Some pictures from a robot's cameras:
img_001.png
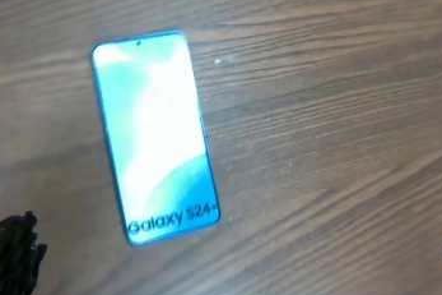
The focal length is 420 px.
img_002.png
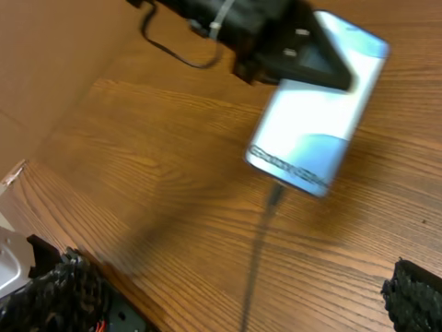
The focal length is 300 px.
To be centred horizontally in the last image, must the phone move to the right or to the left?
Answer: Left
